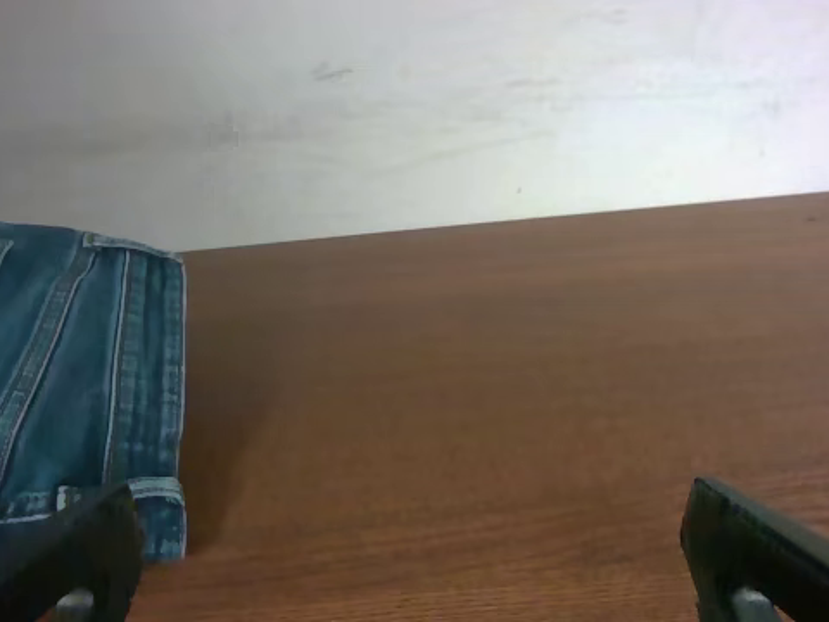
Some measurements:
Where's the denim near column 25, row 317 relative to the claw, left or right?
Left.
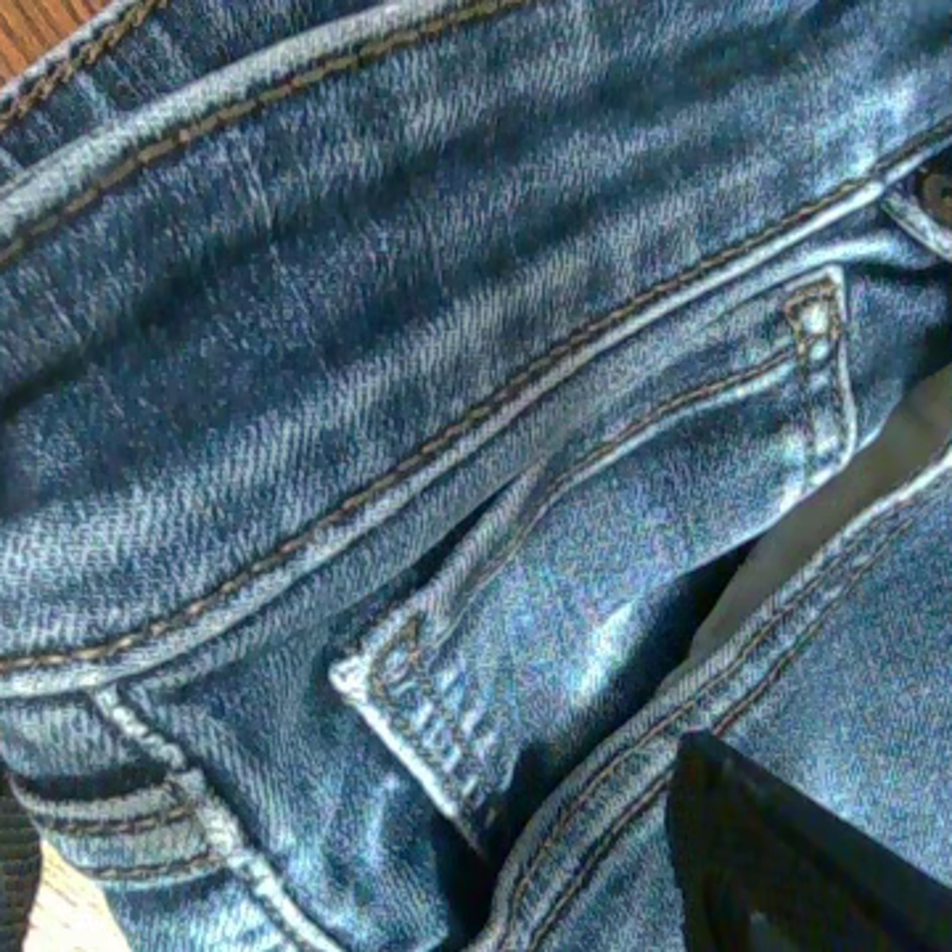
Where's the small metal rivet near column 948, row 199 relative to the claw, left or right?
Right.
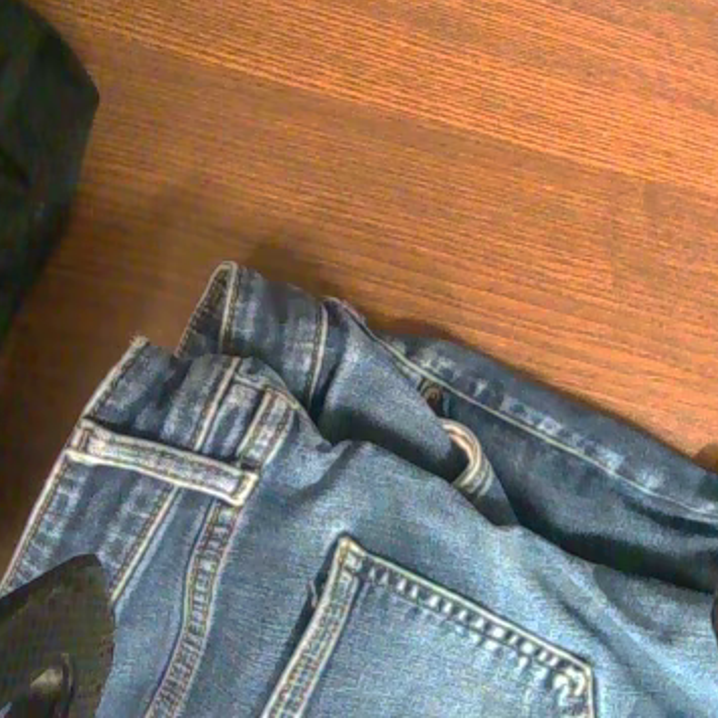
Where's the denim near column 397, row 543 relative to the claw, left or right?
Left.
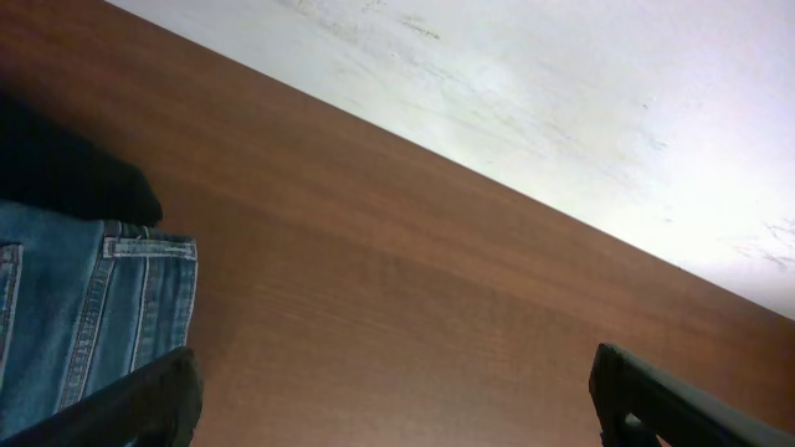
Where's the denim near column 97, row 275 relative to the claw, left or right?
Left.
